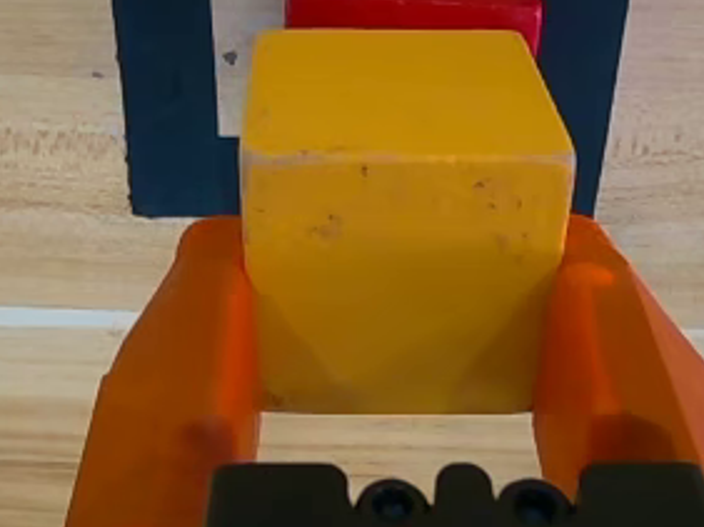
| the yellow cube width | 0.04 m |
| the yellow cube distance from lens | 0.12 m |
